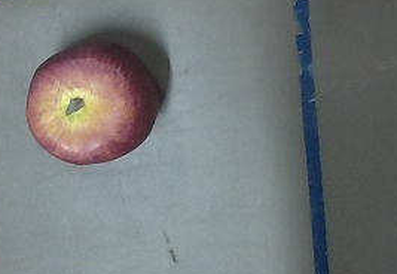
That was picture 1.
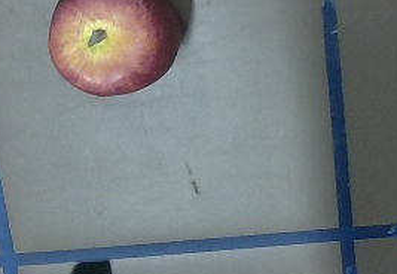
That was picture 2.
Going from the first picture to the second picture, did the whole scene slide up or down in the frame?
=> Up.
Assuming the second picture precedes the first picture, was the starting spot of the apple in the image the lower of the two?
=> No.
